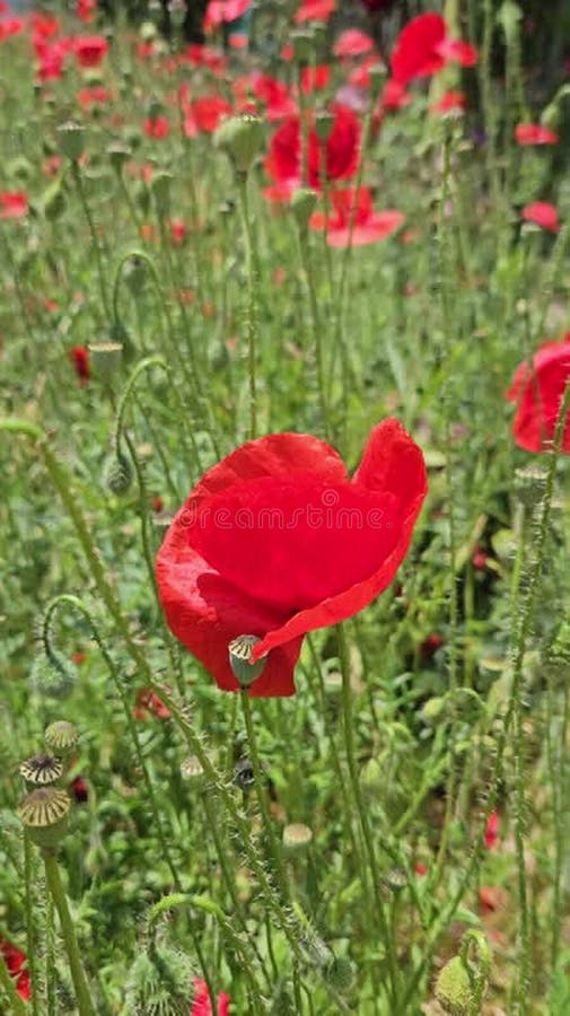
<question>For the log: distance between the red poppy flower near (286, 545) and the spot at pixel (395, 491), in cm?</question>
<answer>3.2</answer>
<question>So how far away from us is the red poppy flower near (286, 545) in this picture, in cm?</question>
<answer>45.7</answer>
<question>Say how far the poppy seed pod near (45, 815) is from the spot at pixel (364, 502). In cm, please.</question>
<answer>11.5</answer>
